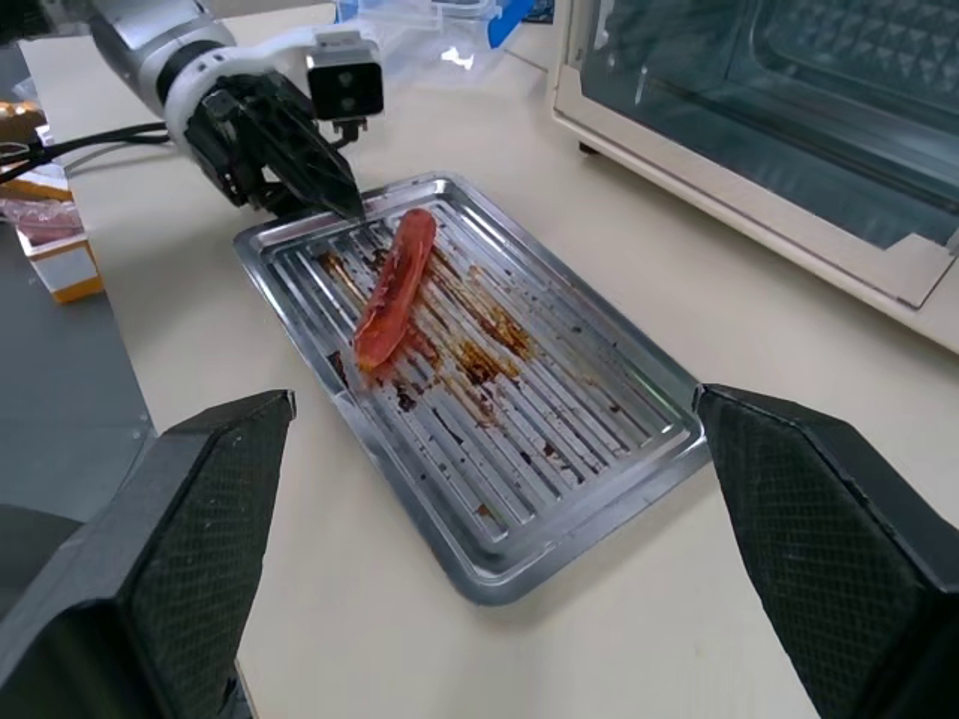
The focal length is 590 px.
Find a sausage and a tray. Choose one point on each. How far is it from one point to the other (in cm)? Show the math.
Sausage: pixel (384, 322), depth: about 27.8 cm
Tray: pixel (528, 423), depth: about 25.9 cm
Gap across the image: about 8.0 cm
Depth gap = 27.8 - 25.9 = 1.9 cm
Total distance = sqrt(gap across the image^2 + depth gap^2) = sqrt(8.0^2 + 1.9^2) = 8.2 cm
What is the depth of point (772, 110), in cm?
44.0
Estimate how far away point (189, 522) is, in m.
0.065
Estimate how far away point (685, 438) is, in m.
0.251
